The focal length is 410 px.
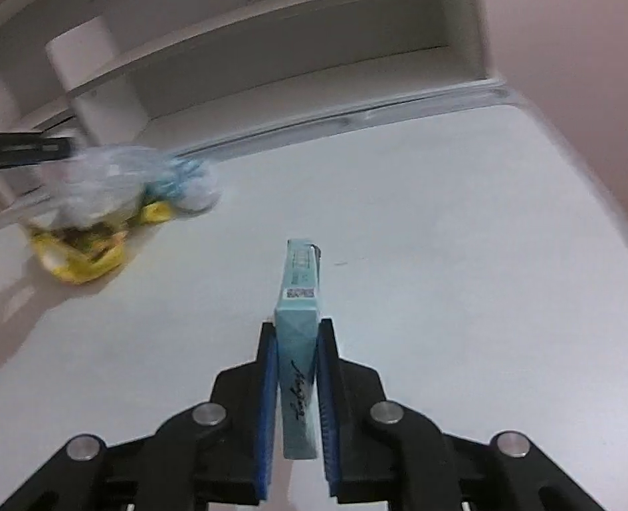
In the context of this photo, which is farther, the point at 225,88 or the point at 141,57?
the point at 225,88

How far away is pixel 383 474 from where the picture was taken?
0.214ft

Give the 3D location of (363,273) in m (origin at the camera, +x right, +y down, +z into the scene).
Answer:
(0.031, 0.011, 0.250)

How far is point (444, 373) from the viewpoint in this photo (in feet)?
0.616

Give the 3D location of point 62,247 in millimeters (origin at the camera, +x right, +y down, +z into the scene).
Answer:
(-219, -5, 308)

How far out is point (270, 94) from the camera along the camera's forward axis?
1.703 ft

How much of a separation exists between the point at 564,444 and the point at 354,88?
17.00 inches

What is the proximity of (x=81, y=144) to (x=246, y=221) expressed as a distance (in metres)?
0.339

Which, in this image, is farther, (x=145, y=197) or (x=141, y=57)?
(x=141, y=57)

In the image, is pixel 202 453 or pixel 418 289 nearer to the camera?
pixel 202 453

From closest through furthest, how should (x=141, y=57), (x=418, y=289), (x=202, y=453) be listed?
(x=202, y=453)
(x=418, y=289)
(x=141, y=57)

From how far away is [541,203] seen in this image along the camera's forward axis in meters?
0.246

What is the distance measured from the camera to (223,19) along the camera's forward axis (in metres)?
0.420

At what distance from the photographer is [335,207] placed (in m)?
0.305

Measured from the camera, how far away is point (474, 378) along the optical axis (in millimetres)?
181

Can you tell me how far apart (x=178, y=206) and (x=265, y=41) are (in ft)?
1.006

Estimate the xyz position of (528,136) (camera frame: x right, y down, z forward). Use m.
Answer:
(0.184, -0.099, 0.303)

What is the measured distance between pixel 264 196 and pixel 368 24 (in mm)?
329

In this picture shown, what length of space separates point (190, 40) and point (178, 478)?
0.437m

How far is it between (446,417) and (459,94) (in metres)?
0.336

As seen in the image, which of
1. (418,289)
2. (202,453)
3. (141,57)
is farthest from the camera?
(141,57)

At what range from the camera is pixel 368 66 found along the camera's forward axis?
1.673 feet

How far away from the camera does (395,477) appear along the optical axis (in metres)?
0.064
